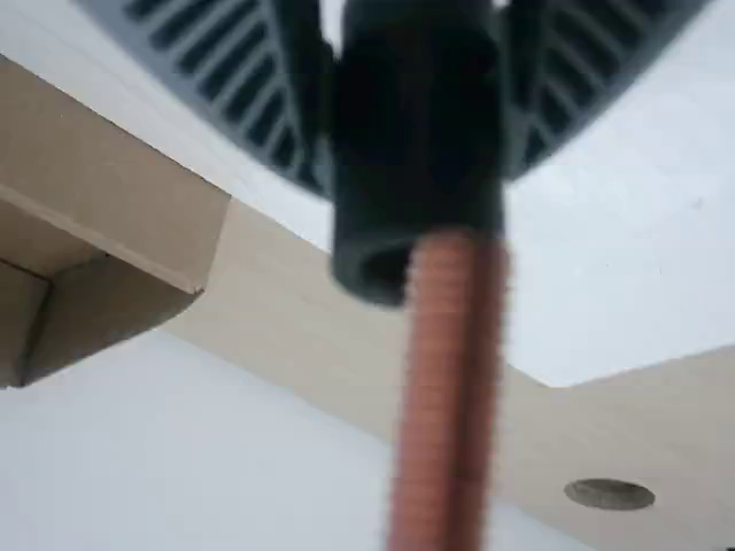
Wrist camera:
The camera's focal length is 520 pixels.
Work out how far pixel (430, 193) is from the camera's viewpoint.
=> 11.8 cm, roughly.
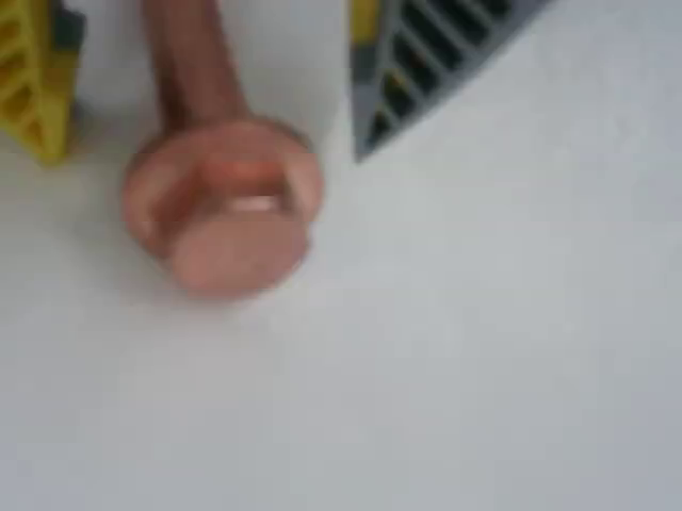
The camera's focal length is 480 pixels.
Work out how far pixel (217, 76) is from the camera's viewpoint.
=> 10.0 cm, roughly.
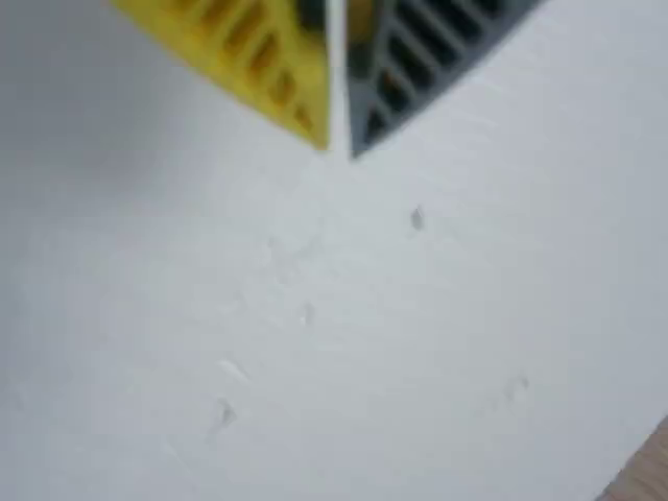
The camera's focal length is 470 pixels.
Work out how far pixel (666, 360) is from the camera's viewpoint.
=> 18.6 cm, roughly.
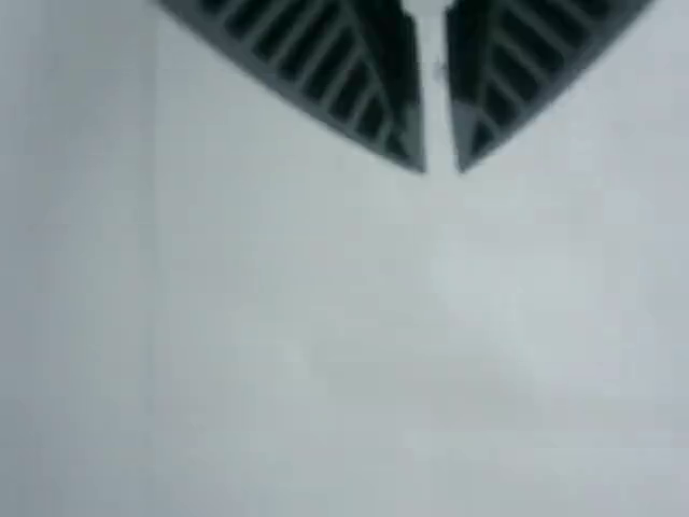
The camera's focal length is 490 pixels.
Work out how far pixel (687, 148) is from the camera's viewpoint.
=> 25.3 cm, roughly.
